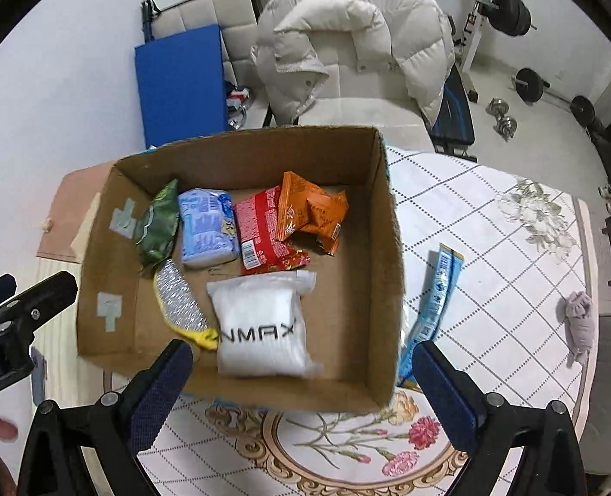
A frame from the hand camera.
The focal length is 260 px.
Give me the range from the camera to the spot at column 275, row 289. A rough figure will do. Approx. 24 cm
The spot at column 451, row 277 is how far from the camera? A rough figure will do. Approx. 27 cm
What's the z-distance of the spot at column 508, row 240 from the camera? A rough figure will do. Approx. 29 cm
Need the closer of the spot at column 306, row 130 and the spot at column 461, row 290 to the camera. The spot at column 306, row 130
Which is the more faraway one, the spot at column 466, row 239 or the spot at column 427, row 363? The spot at column 466, row 239
